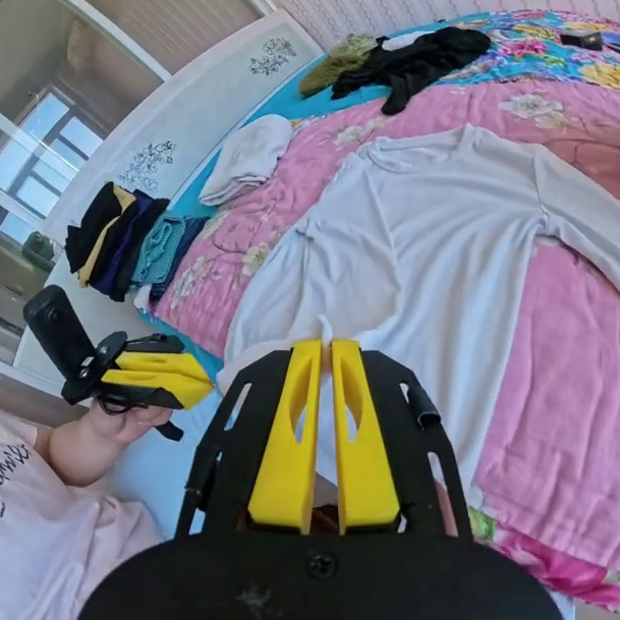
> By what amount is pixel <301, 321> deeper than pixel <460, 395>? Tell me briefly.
Approximately 20.0 centimeters.
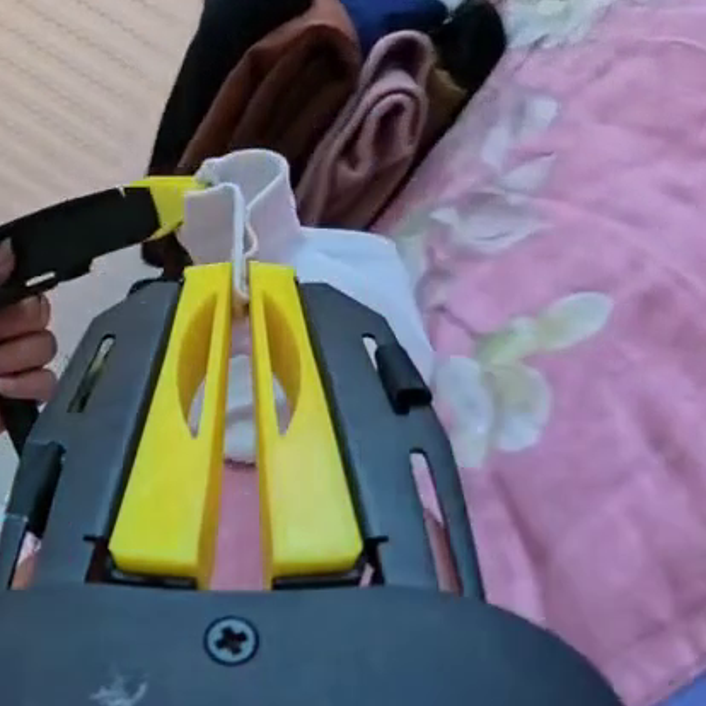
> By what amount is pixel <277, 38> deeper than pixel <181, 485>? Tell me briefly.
Approximately 30.7 centimeters.
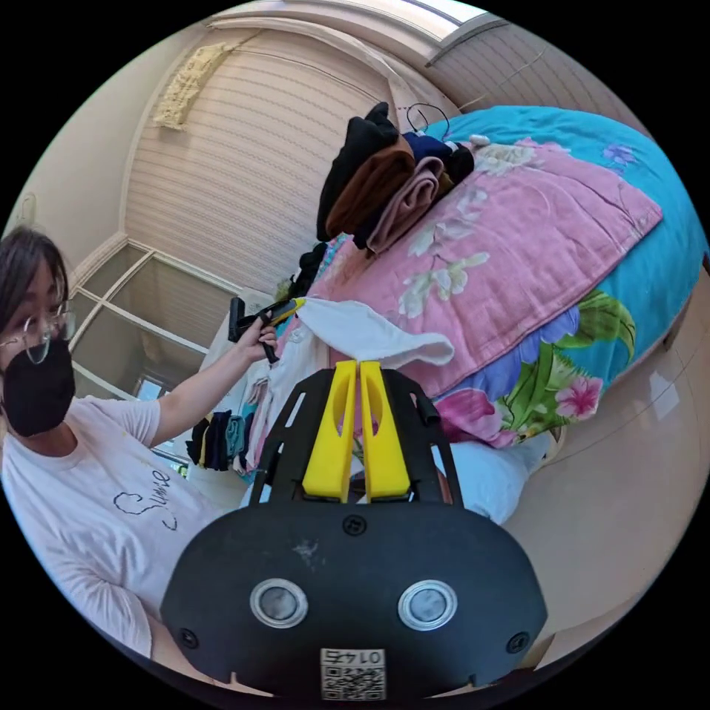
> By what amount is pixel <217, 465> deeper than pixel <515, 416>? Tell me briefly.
Approximately 77.1 centimeters.
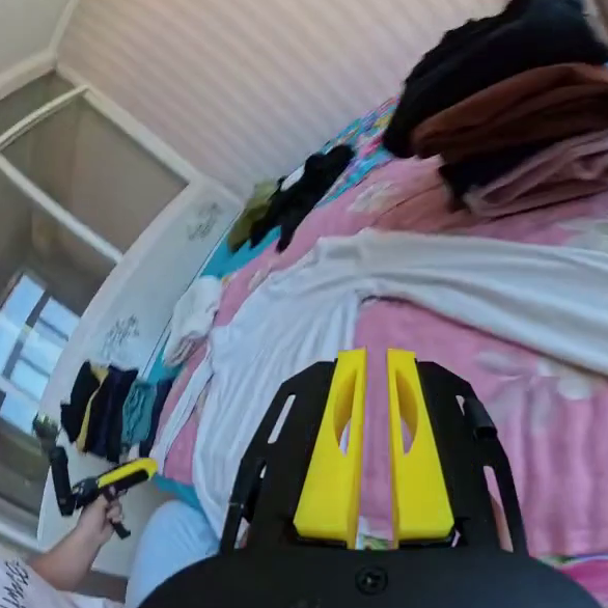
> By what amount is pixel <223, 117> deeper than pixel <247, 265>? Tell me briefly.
Approximately 56.3 centimeters.
